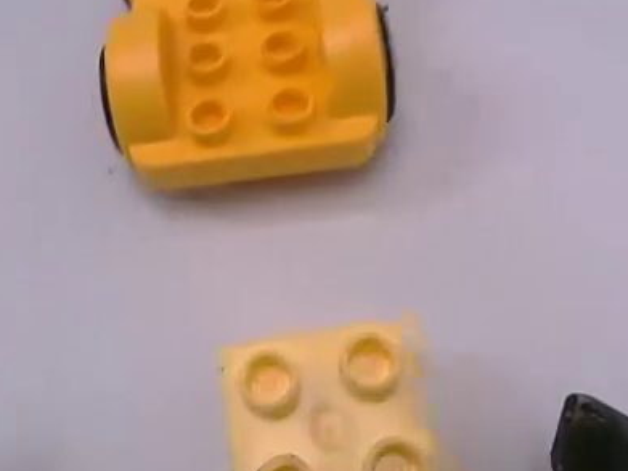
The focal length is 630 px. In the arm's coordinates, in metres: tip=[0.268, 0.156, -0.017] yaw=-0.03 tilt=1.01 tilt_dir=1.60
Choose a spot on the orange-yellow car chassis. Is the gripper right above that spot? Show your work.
Orange-yellow car chassis: pixel (251, 45)
Where the gripper would land: (255, 439)
Offset right in the picture ≈ 0.000 m
Offset up in the picture ≈ 0.080 m
Picture right, in the arm's axes = (cos(yaw), sin(yaw)) = (cos(-0.03), sin(-0.03)) = (1.000, -0.030)
Picture up, in the arm's axes = (-sin(yaw), cos(yaw)) = (0.030, 1.000)
Move = offset right × picture right + offset up × picture up = 0.000 × (1.000, -0.030) + 0.080 × (0.030, 1.000) = (0.002, 0.080) m
Target = tip + move = (0.268, 0.156) + (0.002, 0.080) = (0.270, 0.236) m
Length of the move = √(0.002² + 0.080²) = 0.080 m
Lined up (within 0.02 m)? 0.080 ≥ 0.02, so no
